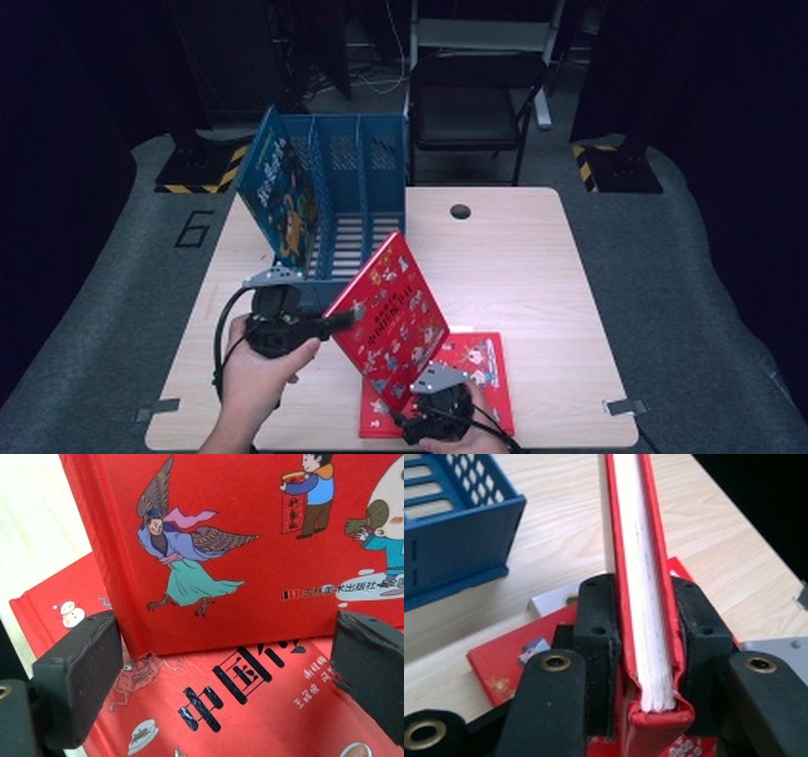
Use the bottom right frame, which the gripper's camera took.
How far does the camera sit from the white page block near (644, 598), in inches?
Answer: around 3.6in
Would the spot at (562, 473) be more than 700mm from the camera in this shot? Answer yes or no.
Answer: no
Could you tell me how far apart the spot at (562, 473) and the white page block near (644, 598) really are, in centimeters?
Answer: around 39.5cm
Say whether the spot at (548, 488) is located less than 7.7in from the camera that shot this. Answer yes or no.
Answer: no
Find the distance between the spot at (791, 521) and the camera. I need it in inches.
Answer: around 38.5in
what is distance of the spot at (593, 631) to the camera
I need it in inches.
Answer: around 3.3in
